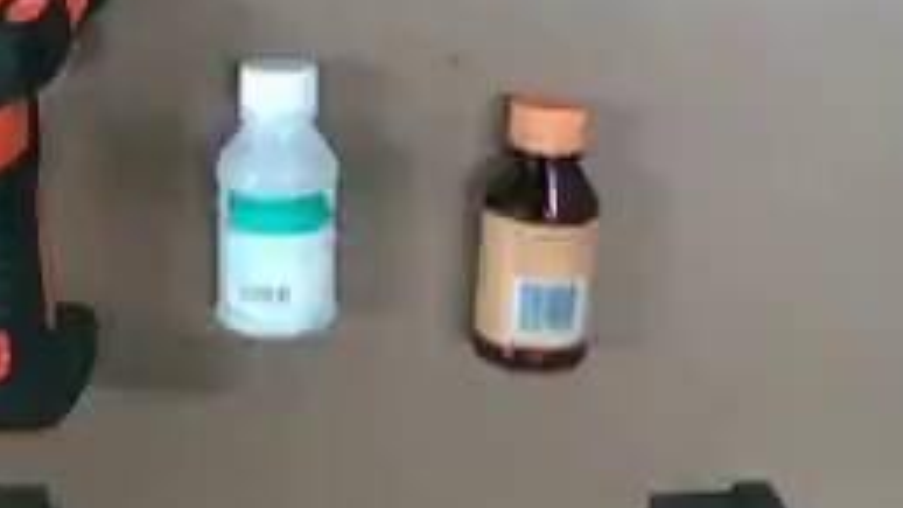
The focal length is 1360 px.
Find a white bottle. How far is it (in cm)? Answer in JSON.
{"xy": [278, 166], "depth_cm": 49.4}
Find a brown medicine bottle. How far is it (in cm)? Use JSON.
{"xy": [537, 218], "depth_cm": 49.3}
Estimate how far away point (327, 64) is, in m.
0.524
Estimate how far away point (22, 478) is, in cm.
56.9
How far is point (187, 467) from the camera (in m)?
0.564
